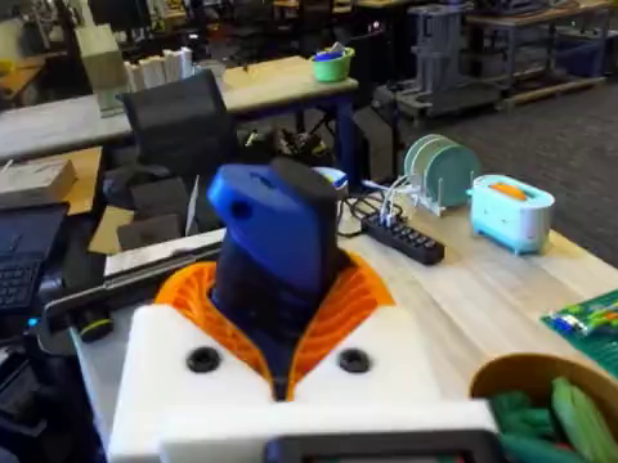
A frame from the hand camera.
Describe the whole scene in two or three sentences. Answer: A white and orange gripper holds a dark blue object above a light wooden table. On the table are a pale toaster with something orange in it, a rack of plates, a black power strip and a bowl of green items. Behind it are an office chair, more tables and assorted equipment.
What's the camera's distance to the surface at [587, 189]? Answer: From the viewpoint of this photo, the surface at [587, 189] is 260 centimeters away.
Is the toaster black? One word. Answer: No
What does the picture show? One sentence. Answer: A gripper with orange fingers holds a dark blue object over a wooden table in a cluttered workspace.
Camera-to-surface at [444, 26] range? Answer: The estimated depth of the surface at [444, 26] from the camera is 355 centimeters.
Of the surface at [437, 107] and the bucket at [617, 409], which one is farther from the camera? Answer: Seen from the camera, of the bucket at [617, 409] and the surface at [437, 107] the further one is the surface at [437, 107].
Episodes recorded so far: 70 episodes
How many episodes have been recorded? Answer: 70 episodes have been recorded so far.
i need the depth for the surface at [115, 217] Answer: The scene depth at the surface at [115, 217] is 123 centimeters.
